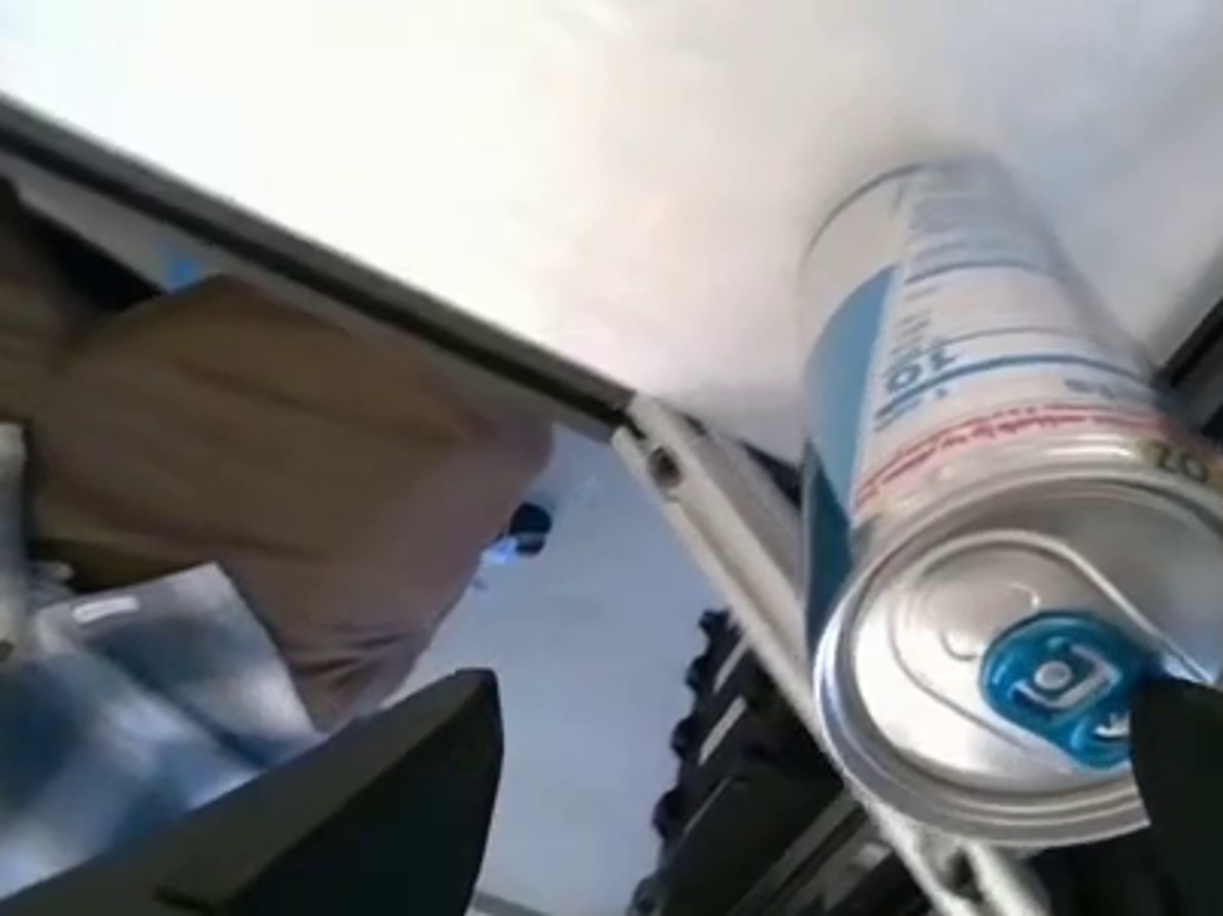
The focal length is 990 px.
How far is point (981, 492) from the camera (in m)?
0.10
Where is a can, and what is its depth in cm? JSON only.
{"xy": [1045, 556], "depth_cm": 11.1}
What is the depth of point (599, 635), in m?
1.34
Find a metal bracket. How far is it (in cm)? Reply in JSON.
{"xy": [729, 514], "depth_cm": 22.9}
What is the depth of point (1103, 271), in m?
0.21
